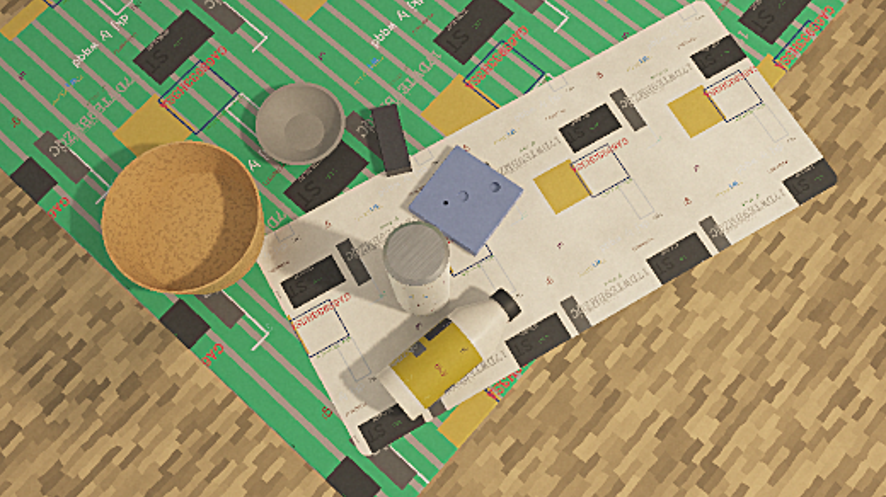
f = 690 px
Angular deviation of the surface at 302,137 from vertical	90 degrees
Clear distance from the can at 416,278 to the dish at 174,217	12.9 cm
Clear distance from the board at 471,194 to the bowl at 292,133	9.3 cm
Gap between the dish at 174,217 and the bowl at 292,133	3.2 cm
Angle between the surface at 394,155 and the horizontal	0 degrees
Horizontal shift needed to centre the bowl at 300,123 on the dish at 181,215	14.6 cm
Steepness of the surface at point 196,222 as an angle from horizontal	0 degrees
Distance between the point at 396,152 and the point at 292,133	11.2 cm
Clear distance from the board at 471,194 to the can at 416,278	3.1 cm
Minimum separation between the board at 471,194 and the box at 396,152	2.2 cm
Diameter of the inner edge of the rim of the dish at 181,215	14.4 cm
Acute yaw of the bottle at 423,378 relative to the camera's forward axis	52 degrees
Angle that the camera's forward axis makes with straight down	16 degrees
